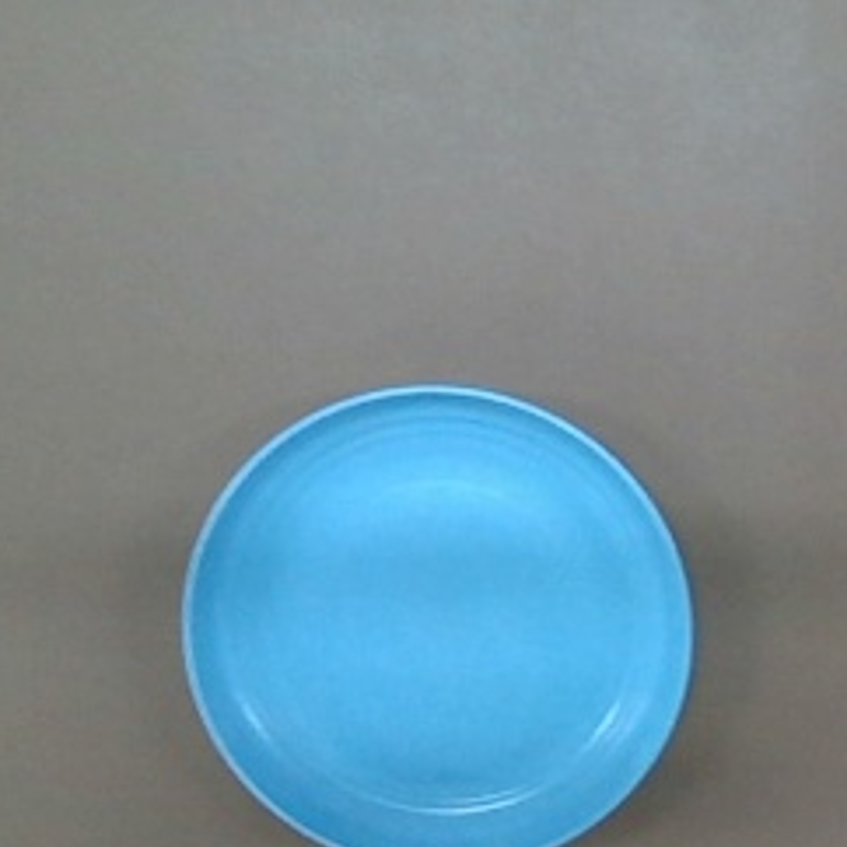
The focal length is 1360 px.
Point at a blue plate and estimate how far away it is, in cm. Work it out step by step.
Location: (439, 596)
Endpoints: (187, 630), (691, 630)
Span in the image = 691 - 187 = 504 px
True span ≈ 19.7 cm
Depth = focal length · true span / span in the image = 1360 · 19.7 / 504 = 53.2 cm
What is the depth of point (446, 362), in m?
0.528
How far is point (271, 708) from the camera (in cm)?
55.1
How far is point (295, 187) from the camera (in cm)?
50.8
